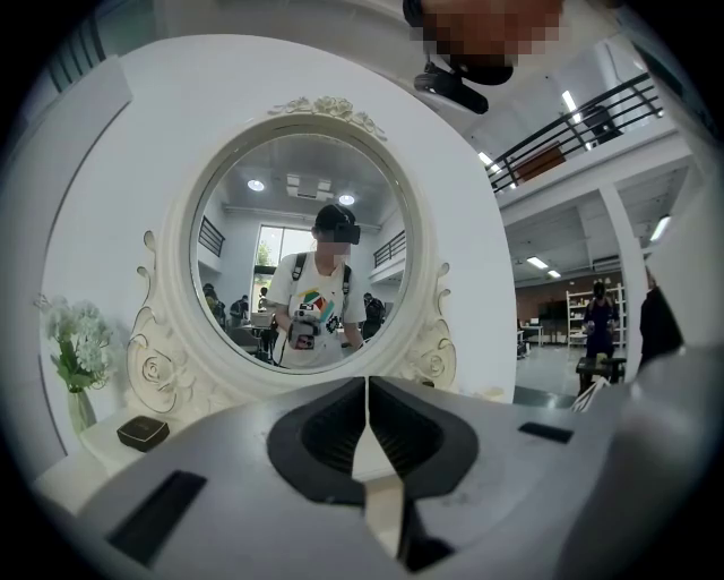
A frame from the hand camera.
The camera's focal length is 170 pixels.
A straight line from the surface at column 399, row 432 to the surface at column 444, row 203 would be 55 centimetres long.
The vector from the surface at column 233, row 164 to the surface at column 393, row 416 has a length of 49 centimetres.
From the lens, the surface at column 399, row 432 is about 7 centimetres away.
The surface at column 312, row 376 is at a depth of 26 centimetres.
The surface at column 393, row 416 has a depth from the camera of 8 centimetres.
